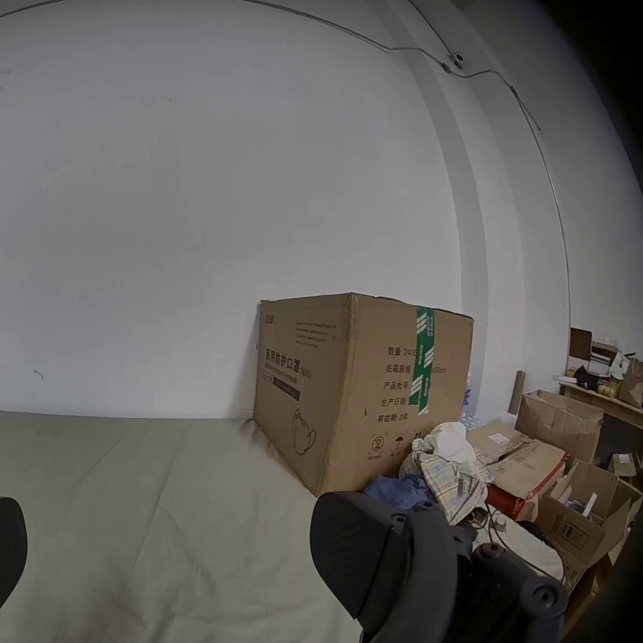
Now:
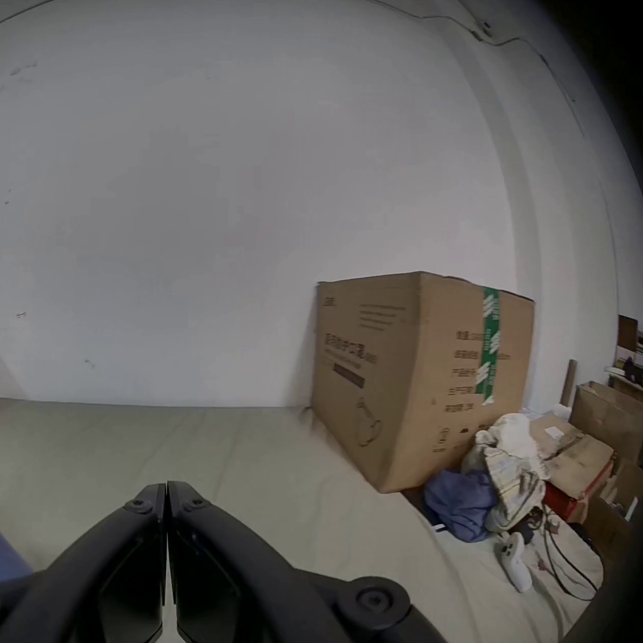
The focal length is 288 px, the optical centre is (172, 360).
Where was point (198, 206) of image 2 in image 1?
[149, 225]
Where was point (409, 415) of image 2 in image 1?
[340, 424]
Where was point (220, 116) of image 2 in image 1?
[179, 137]
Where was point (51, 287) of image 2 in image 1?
[4, 296]
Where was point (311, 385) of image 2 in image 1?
[253, 398]
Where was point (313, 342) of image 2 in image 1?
[255, 357]
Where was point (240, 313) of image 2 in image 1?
[184, 328]
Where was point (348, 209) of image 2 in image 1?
[294, 231]
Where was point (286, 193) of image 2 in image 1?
[235, 215]
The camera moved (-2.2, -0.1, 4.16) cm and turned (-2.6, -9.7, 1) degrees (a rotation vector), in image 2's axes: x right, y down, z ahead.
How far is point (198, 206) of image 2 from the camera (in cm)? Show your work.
Same point in image 1: (149, 225)
Lens distortion: too large to triangulate
Depth ≈ 100.1 cm
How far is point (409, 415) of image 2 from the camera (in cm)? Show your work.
Same point in image 1: (340, 424)
Lens distortion: too large to triangulate
Depth ≈ 46.7 cm
